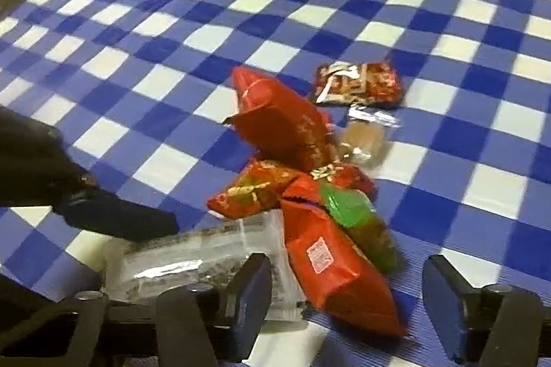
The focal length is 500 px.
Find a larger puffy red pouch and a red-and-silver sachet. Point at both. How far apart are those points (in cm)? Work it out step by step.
Larger puffy red pouch: pixel (279, 118), depth ≈ 23.5 cm
Red-and-silver sachet: pixel (361, 82), depth ≈ 29.6 cm
Difference in the image plane ≈ 4.7 cm
Depth difference = 29.6 − 23.5 = 6.1 cm
Straight-line distance = √(difference in the image plane² + depth difference²) = √(4.7² + 6.1²) = 7.7 cm
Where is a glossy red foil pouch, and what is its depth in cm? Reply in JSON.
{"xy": [340, 257], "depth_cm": 17.4}
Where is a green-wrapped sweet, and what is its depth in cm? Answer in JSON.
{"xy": [348, 208], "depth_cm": 18.5}
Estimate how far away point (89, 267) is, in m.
0.215
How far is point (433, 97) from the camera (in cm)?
29.3
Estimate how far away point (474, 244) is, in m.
0.219
